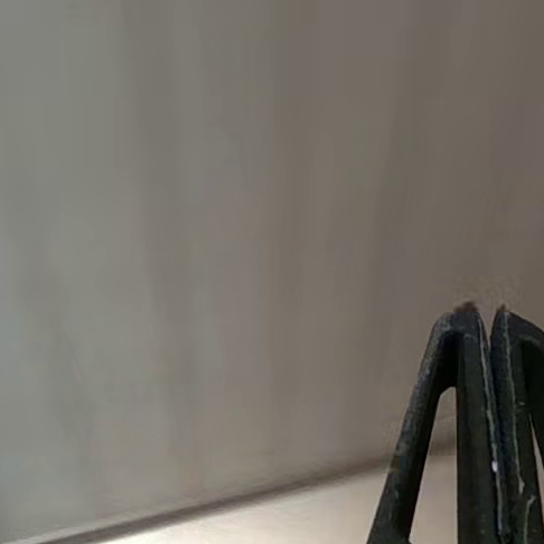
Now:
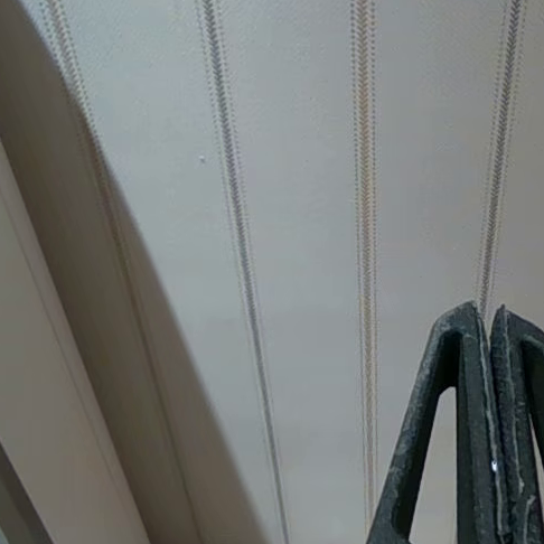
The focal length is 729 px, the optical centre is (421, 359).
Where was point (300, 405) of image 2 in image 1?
out of view
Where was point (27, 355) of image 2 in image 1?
out of view
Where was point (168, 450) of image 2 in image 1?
out of view
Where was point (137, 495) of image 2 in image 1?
out of view
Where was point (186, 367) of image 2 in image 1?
out of view
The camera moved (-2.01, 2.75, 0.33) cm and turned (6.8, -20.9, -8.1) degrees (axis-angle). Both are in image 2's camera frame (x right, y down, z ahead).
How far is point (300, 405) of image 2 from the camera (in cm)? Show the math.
Same point in image 1: out of view, so can't triangulate
Depth by eye ≈ 86.2 cm
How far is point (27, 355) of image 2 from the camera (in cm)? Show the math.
Same point in image 1: out of view, so can't triangulate
Depth by eye ≈ 65.4 cm
